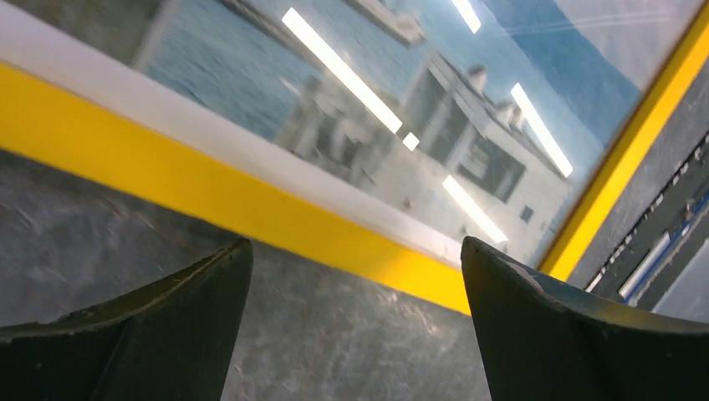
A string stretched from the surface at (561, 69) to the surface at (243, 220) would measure 17.4 cm.
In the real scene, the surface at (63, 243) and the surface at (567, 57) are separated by 23.7 cm, point to point.
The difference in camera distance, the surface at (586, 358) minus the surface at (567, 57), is -11.8 cm.
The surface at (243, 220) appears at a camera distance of 13.7 cm.
